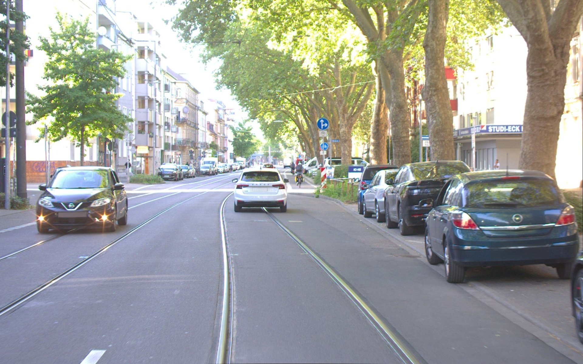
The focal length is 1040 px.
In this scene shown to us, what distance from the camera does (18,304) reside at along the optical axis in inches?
465

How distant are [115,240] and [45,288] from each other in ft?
26.6

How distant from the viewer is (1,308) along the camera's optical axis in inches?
448

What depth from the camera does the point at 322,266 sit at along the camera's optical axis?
15887 millimetres

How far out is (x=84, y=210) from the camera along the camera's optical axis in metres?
23.6

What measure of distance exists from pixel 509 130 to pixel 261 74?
18555 mm

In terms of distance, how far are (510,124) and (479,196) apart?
211 feet

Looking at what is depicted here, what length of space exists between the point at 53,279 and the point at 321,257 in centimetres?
511

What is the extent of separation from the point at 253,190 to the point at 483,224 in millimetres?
20122

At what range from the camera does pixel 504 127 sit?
243ft

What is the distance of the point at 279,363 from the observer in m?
8.15

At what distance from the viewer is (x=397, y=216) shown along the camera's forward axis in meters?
25.2

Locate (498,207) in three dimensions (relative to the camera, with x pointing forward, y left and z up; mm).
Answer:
(13113, -2635, -358)

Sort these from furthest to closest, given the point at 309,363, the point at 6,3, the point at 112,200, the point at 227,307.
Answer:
the point at 6,3 > the point at 112,200 > the point at 227,307 > the point at 309,363

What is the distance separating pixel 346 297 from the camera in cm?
1209

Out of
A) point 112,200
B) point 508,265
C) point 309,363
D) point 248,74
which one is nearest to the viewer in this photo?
point 309,363

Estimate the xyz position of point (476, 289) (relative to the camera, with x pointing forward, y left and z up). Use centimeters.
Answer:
(1330, -239, -141)

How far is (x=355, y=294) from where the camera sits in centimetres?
1257

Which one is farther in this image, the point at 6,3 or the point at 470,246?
the point at 6,3

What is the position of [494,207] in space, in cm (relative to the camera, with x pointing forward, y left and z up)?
(1314, -259, -36)

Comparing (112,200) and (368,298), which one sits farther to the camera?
(112,200)

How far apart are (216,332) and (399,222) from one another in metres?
16.0

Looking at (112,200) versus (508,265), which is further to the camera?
(112,200)
